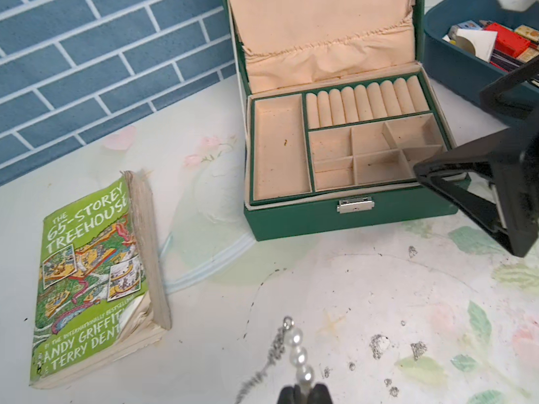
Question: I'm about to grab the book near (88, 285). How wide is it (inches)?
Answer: 5.4in

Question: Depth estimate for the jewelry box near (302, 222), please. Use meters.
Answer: 0.362m

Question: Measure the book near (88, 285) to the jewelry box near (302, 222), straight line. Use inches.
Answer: 9.3in

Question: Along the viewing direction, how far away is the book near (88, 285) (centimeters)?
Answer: 35.1cm

